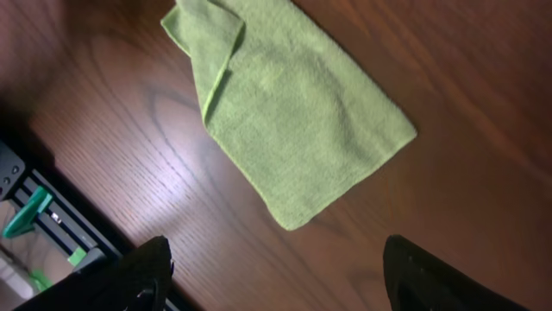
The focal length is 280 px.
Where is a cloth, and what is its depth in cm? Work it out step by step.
Location: (307, 126)
Endpoints: (211, 135), (333, 41)
Size in pixels = sqrt((333 - 211)^2 + (135 - 41)^2) = 154 px
True size: about 17.9 cm
Depth = focal length * true size / size in pixels = 280 * 17.9 / 154 = 32.5 cm
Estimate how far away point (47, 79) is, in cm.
36.3
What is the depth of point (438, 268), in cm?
7.4
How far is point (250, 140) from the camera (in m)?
0.337
